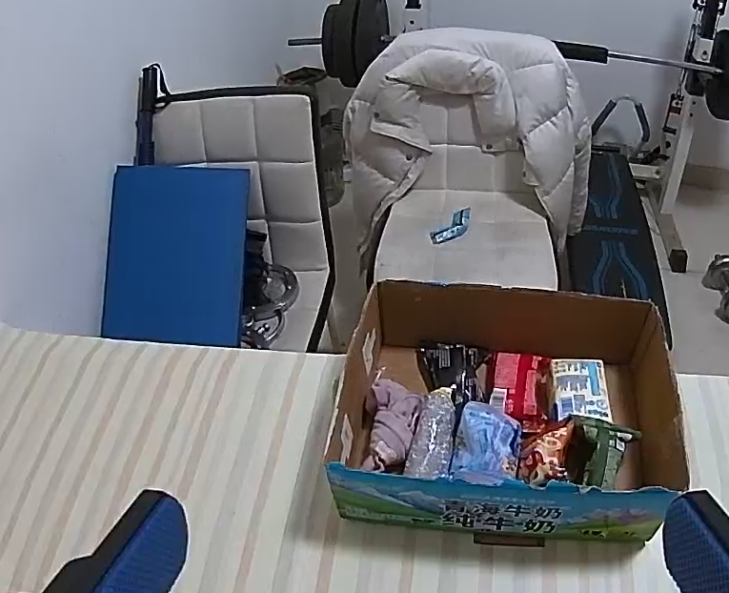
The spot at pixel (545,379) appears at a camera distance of 63.8 cm.
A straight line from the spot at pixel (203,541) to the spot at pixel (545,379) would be 41.8 cm long.
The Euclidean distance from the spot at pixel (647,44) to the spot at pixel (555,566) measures 199.5 cm.
